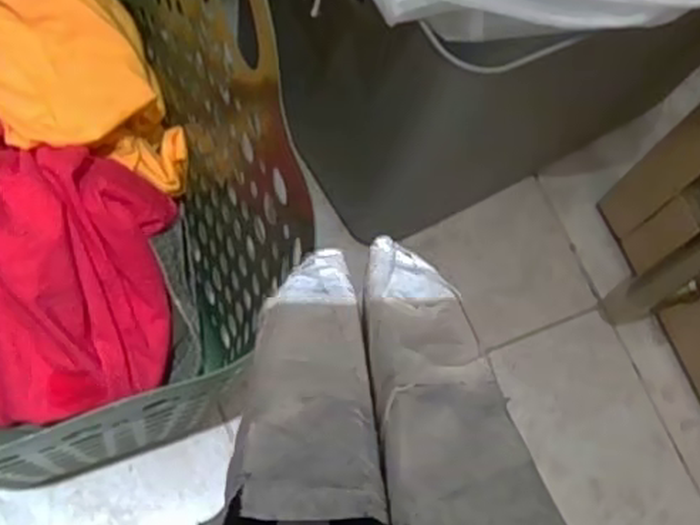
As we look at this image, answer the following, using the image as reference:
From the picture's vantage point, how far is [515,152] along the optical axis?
2.322 ft

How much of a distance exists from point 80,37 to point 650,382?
1.726ft

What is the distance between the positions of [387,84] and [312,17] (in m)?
0.069

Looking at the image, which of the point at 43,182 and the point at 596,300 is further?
the point at 596,300

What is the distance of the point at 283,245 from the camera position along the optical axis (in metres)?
0.495

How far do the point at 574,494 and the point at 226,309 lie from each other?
0.340 metres

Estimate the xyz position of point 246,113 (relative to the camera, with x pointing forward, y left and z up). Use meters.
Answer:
(0.501, 0.056, 0.080)

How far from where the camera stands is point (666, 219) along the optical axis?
2.422 feet

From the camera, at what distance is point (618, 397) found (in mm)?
776

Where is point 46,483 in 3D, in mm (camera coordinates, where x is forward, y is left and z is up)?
(668, 227, -165)

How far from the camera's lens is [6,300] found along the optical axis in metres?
0.561

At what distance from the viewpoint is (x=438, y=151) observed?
0.624 meters

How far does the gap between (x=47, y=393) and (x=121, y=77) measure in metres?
0.210

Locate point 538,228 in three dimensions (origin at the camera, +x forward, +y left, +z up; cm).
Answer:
(81.2, -16.1, 2.8)

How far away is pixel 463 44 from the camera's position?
0.525 m

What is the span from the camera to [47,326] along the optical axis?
566 mm

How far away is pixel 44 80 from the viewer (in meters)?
0.596

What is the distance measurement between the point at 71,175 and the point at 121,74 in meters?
0.074

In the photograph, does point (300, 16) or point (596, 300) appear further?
point (596, 300)

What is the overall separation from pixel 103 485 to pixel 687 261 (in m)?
0.447
